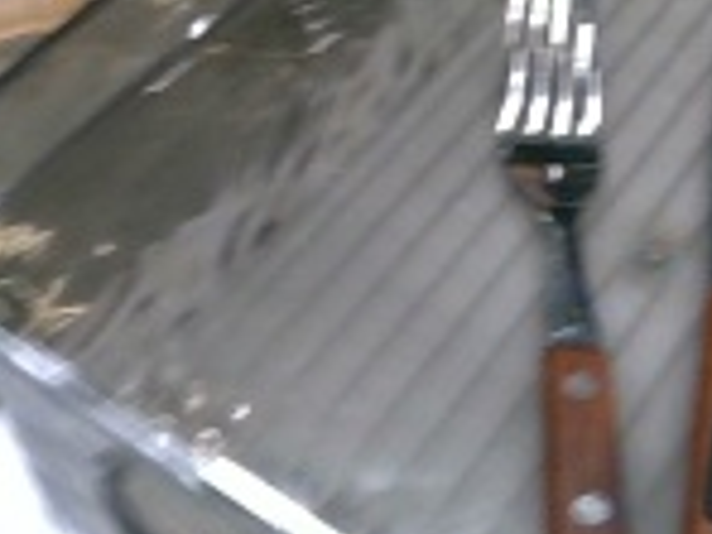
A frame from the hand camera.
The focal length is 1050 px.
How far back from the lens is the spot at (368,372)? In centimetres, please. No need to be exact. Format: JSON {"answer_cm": 23}
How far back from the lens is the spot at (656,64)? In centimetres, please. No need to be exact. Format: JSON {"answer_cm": 29}
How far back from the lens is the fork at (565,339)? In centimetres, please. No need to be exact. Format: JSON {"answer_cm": 23}
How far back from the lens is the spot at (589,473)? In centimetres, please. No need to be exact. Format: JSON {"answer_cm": 21}
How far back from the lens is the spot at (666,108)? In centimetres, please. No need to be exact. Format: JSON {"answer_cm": 28}
